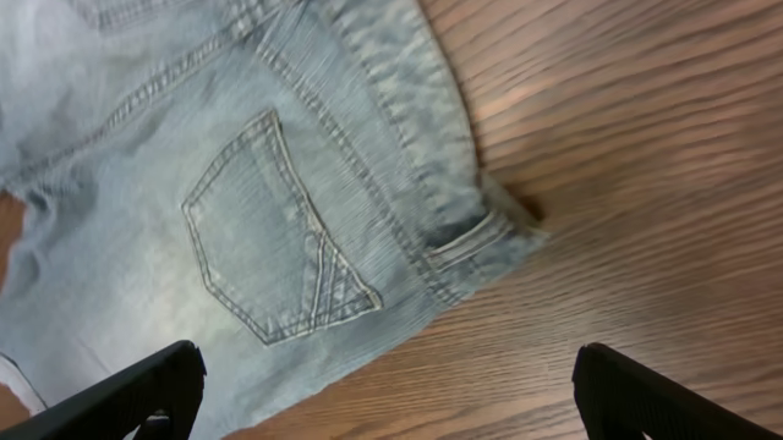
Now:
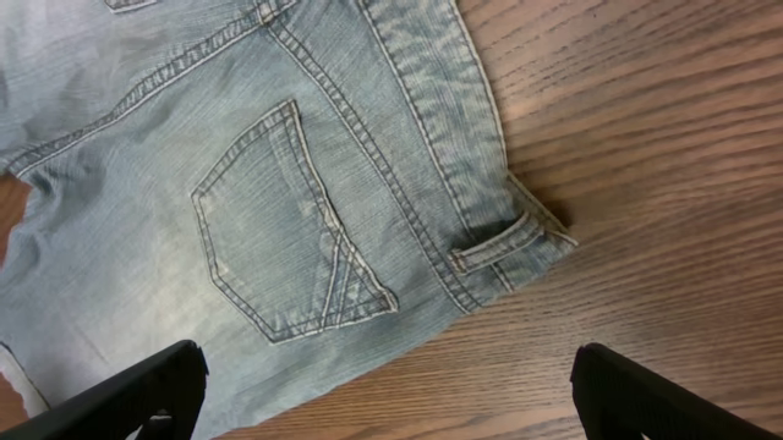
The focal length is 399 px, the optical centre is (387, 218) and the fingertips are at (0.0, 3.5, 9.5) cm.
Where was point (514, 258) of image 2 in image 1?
[487, 252]
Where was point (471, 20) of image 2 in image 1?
[438, 26]
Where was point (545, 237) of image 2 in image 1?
[515, 232]
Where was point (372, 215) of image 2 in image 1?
[352, 217]
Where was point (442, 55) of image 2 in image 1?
[410, 61]
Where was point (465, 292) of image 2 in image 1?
[443, 288]
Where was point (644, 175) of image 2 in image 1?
[608, 168]
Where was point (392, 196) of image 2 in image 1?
[369, 198]
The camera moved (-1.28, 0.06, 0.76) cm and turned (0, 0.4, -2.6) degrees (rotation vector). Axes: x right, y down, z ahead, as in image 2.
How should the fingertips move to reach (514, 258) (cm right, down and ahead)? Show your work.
Match in image 1: (487, 252)
Lens distortion: small
Without the rotation = (487, 252) rotated by (0, -0.4, 2.6) degrees = (482, 256)
Shift in x = 482 - 514 = -32 px
Pixels from centre = 482 - 387 = 95 px
Depth = (focal length × move right - pixels from centre × move ahead) / shift = (399 × (-1.28) - 95 × 0.76) / (-32) = (-510.72 - 72.2) / (-32) = -582.92 / (-32) = 18.2 cm
Right of the camera = (x - centre x) × depth / focal length = (514 - 387) × 18.2 / 399 = 5.8 cm
Down from the camera = (y - centre y) × depth / focal length = (258 - 218) × 18.2 / 399 = 1.8 cm
From the fingertips = (right, down, depth) - fingertips = (5.8, 1.8, 18.2) - (0.0, 3.5, 9.5) = (5.8, -1.7, 8.7) cm
Would closing now pinch that exact spot? no
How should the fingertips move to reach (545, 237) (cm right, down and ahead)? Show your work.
Match in image 1: (515, 232)
Lens distortion: small
Without the rotation = (515, 232) rotated by (0, -0.4, 2.6) degrees = (511, 238)
Shift in x = 511 - 545 = -34 px
Pixels from centre = 511 - 387 = 124 px
Depth = (focal length × move right - pixels from centre × move ahead) / shift = (399 × (-1.28) - 124 × 0.76) / (-34) = (-510.72 - 94.24) / (-34) = -604.96 / (-34) = 17.8 cm
Right of the camera = (x - centre x) × depth / focal length = (545 - 387) × 17.8 / 399 = 7.0 cm
Down from the camera = (y - centre y) × depth / focal length = (237 - 218) × 17.8 / 399 = 0.8 cm
From the fingertips = (right, down, depth) - fingertips = (7.0, 0.8, 17.8) - (0.0, 3.5, 9.5) = (7.0, -2.7, 8.3) cm
Would closing now pinch that exact spot? no
